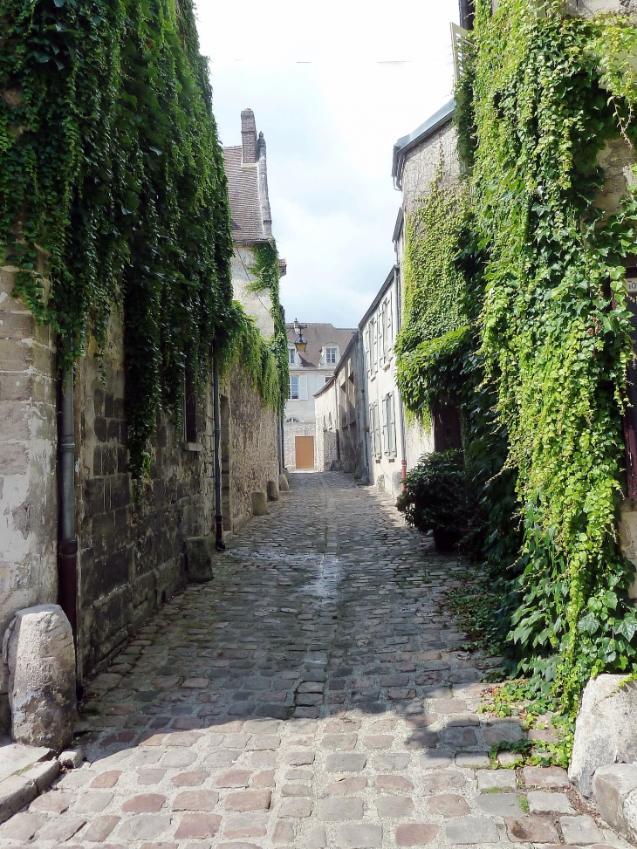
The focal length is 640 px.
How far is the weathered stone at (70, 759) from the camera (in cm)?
352.7
